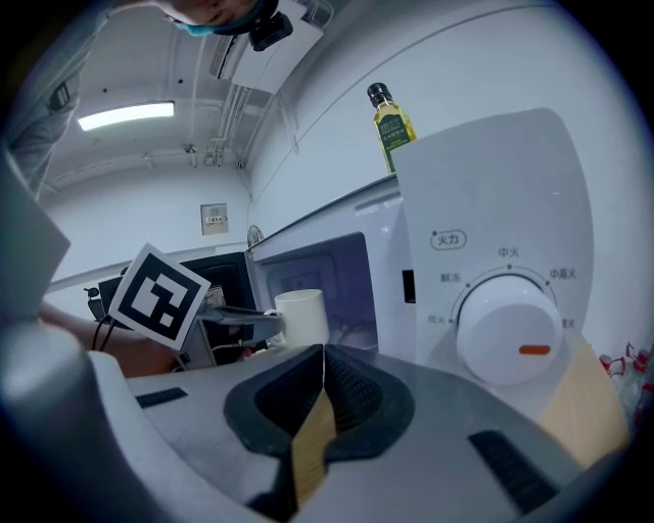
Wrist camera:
Q1. Need the farther of the spot at x=265, y=211 and the spot at x=351, y=263 from the camera.
A1. the spot at x=265, y=211

Q2. Need the farther of the spot at x=273, y=129 and the spot at x=227, y=225 from the camera.
A2. the spot at x=227, y=225

Q3. Need the farther of the spot at x=197, y=354 and the spot at x=238, y=150 from the camera.
A3. the spot at x=238, y=150

Q4. How far is the spot at x=401, y=333 from me, looking through this camera, in metres?
A4. 0.11 m

